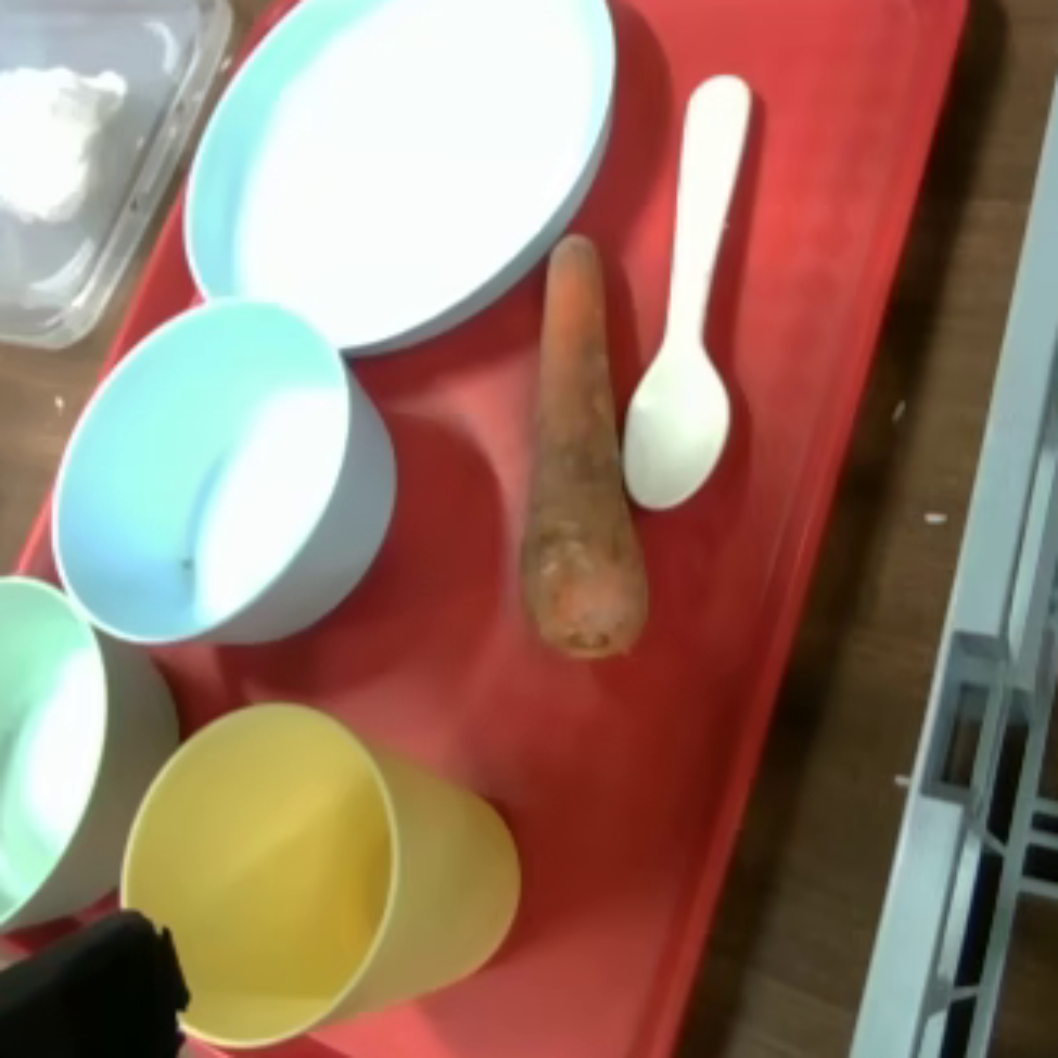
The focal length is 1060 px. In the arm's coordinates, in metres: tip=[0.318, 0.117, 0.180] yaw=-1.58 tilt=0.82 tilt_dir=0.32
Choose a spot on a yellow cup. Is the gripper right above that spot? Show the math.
Yellow cup: at (323, 864)
Going straight down, the gripper lands at: (887, 957)
Error right in the picture: about -0.151 m
Error up in the picture: about 0.024 m
Picture right, in the arm's axes = (cos(yaw), sin(yaw)) = (cos(-1.58), sin(-1.58)) = (-0.009, -1.000)
Picture up, in the arm's axes = (-sin(yaw), cos(yaw)) = (1.000, -0.009)
Move = error right * picture right + error up * picture up = -0.151 * (-0.009, -1.000) + 0.024 * (1.000, -0.009) = (0.025, 0.151) m
New position = tip + move = (0.318, 0.117) + (0.025, 0.151) = (0.343, 0.268) m
Length of the move = sqrt(0.025^2 + 0.151^2) = 0.153 m
Lined up (within 0.02 m)? 0.153 >= 0.02, so no
